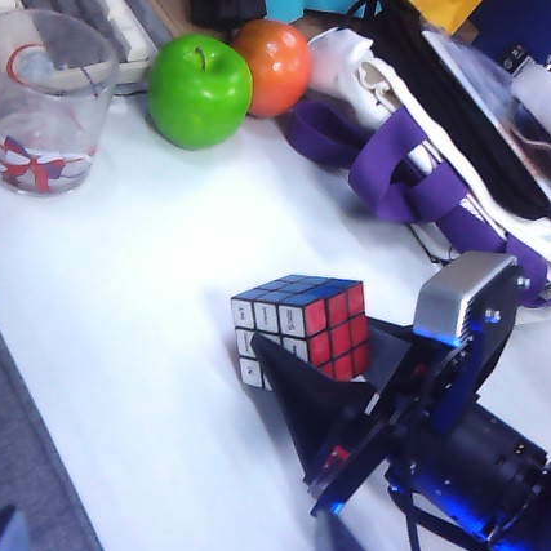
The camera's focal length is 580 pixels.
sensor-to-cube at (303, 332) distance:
32.2 centimetres
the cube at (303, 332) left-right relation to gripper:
right
